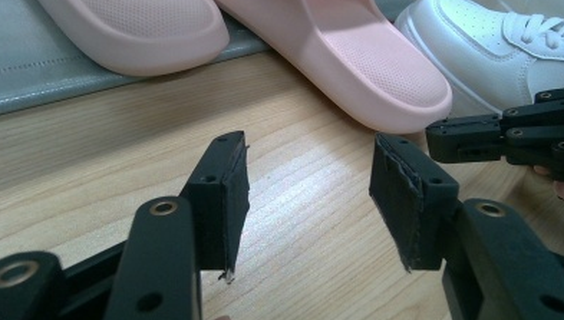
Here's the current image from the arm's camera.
Nearer to camera: pixel column 43, row 147, or pixel column 248, row 50?
pixel column 43, row 147
What distance separates pixel column 60, row 177 from pixel column 43, row 147? Use cm.
2.0 cm
Depth reading at pixel column 60, row 177? Use cm.
15.3 cm
need distance pixel column 6, row 293 to pixel column 248, row 50
Use cm.
21.0 cm
distance camera pixel column 30, row 248
Use cm.
13.4 cm
Which lies at a shorter distance from the camera: pixel column 333, row 108 or pixel column 6, row 293?
pixel column 6, row 293
Estimate the distance from the camera to pixel column 263, row 141. Use cm.
19.7 cm
